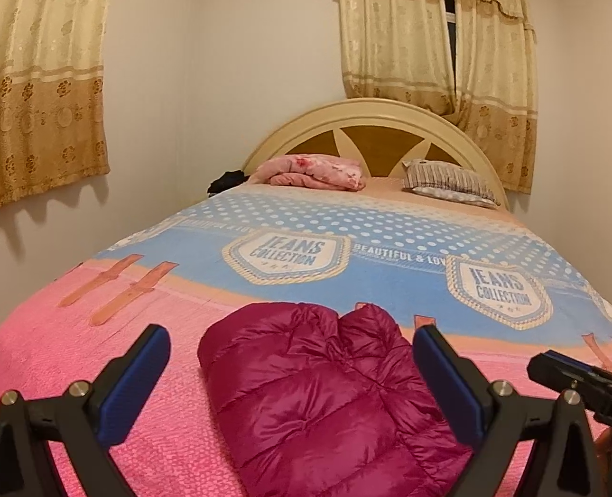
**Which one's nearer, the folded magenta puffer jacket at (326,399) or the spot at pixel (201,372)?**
Closer: the folded magenta puffer jacket at (326,399)

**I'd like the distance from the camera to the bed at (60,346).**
0.340 metres or so.

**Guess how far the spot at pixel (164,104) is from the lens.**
It's roughly 1.711 metres from the lens.

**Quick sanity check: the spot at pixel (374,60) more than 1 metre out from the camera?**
yes

